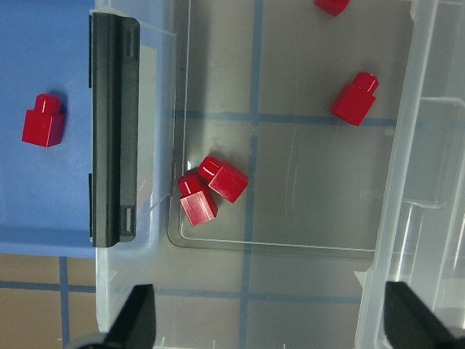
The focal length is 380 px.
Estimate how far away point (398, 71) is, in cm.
44.1
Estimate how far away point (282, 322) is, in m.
0.503
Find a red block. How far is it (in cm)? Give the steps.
Pixel: (43, 129)
Edges: (40, 146), (49, 94)
Span in pixels = √((49 - 40)² + (146 - 94)²) = 53 px
True span ≈ 6.0 cm
Distance = focal length × true span / span in pixels = 380 × 6.0 / 53 = 43.0 cm
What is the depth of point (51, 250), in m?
0.464
